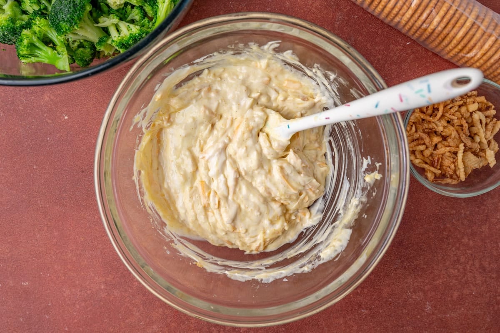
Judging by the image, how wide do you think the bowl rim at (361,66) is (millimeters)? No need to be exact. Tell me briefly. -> Around 265 mm across.
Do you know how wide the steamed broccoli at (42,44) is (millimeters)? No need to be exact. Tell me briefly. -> Probably around 39 mm.
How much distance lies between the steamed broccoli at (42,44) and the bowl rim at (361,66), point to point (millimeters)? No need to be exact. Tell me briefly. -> Straight line: 286 mm.
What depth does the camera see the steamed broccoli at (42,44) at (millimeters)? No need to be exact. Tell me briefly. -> Roughly 467 mm.
